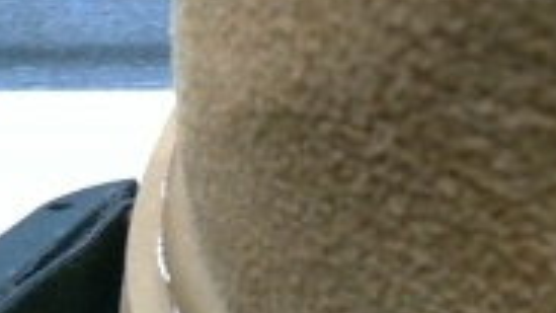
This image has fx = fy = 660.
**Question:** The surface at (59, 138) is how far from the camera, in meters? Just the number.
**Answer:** 0.389

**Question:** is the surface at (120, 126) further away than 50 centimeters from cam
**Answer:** No

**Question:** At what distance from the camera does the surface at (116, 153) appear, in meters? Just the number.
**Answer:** 0.378

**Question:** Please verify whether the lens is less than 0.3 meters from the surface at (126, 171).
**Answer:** No

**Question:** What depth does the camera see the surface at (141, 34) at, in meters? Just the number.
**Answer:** 1.437

